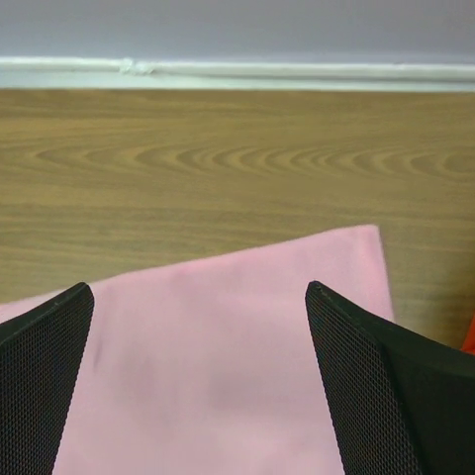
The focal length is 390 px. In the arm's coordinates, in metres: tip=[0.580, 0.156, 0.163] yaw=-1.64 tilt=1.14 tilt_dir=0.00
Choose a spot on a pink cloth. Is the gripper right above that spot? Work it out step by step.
Pink cloth: at (200, 383)
Spot straight below the gripper: (233, 315)
Gap right in the image ≈ -0.025 m
Gap up in the image ≈ -0.048 m
Image right, in the arm's axes = (cos(yaw), sin(yaw)) = (cos(-1.64), sin(-1.64)) = (-0.069, -0.998)
Image up, in the arm's axes = (-sin(yaw), cos(yaw)) = (0.998, -0.069)
Move = gap right × image right + gap up × image up = -0.025 × (-0.069, -0.998) + (-0.048) × (0.998, -0.069) = (-0.046, 0.028) m
Goal = tip + move = (0.580, 0.156) + (-0.046, 0.028) = (0.534, 0.184) m
Distance to move = √((-0.046)² + 0.028²) = 0.054 m
Lined up (within 0.02 m)? 0.054 ≥ 0.02, so no
